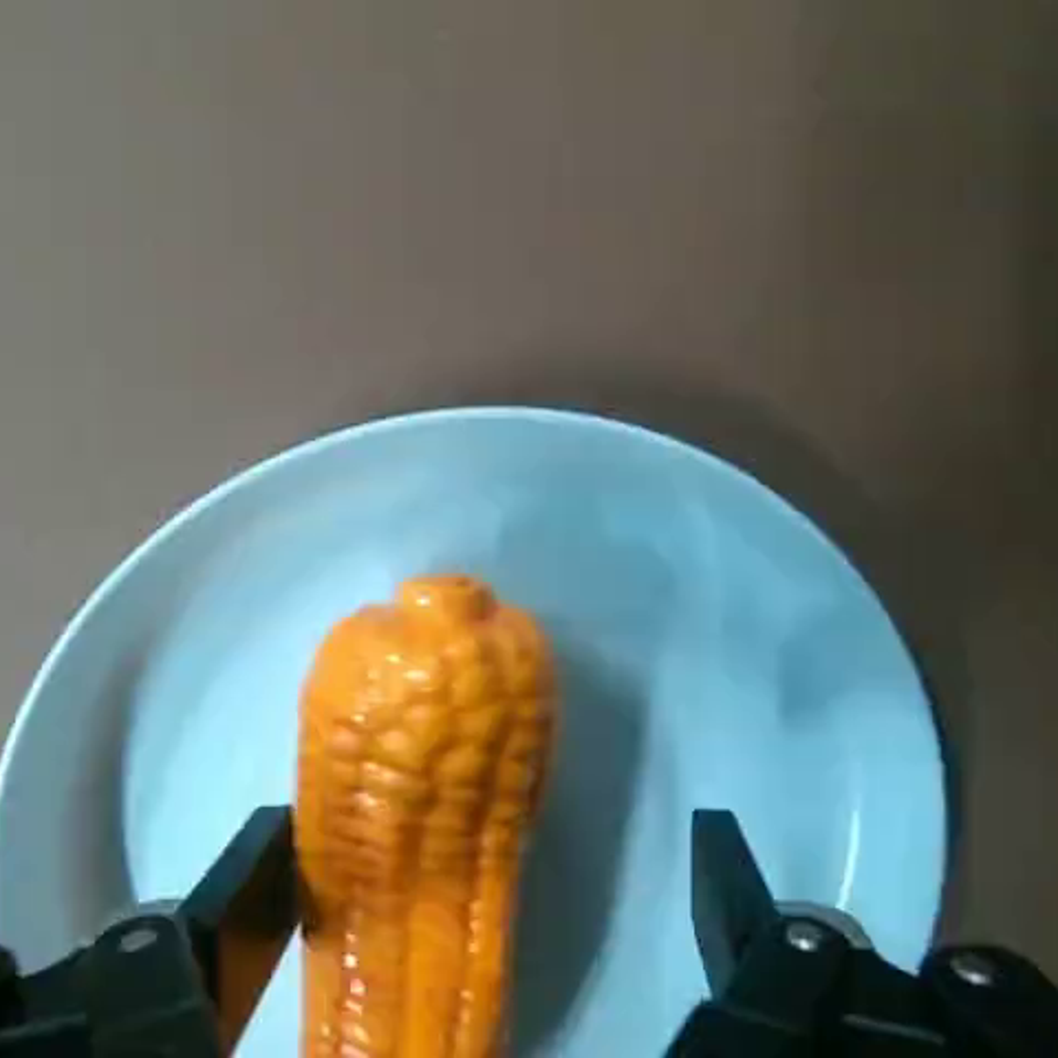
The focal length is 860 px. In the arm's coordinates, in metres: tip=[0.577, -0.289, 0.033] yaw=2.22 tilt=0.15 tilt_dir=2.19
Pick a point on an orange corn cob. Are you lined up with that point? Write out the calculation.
Orange corn cob: pixel (424, 772)
Going straight down, the gripper lands at: (500, 831)
Offset right in the image: about -0.013 m
Offset up in the image: about 0.020 m
Image right, in the arm's axes = (cos(yaw), sin(yaw)) = (cos(2.22), sin(2.22)) = (-0.605, 0.797)
Image up, in the arm's axes = (-sin(yaw), cos(yaw)) = (-0.797, -0.605)
Move = offset right * image right + offset up * image up = -0.013 * (-0.605, 0.797) + 0.020 * (-0.797, -0.605) = (-0.008, -0.022) m
New position = tip + move = (0.577, -0.289) + (-0.008, -0.022) = (0.569, -0.311) m
Distance to move = sqrt((-0.008)^2 + (-0.022)^2) = 0.023 m
Lined up (within 0.02 m)? 0.023 >= 0.02, so no
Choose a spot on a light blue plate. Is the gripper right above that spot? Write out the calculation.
Light blue plate: pixel (765, 662)
Going straight down, the gripper lands at: (500, 831)
Offset right in the image: about 0.059 m
Offset up in the image: about 0.023 m
Image right, in the arm's axes = (cos(yaw), sin(yaw)) = (cos(2.22), sin(2.22)) = (-0.605, 0.797)
Image up, in the arm's axes = (-sin(yaw), cos(yaw)) = (-0.797, -0.605)
Move = offset right * image right + offset up * image up = 0.059 * (-0.605, 0.797) + 0.023 * (-0.797, -0.605) = (-0.054, 0.033) m
New position = tip + move = (0.577, -0.289) + (-0.054, 0.033) = (0.523, -0.256) m
Distance to move = sqrt((-0.054)^2 + 0.033^2) = 0.063 m
Lined up (within 0.02 m)? 0.063 >= 0.02, so no
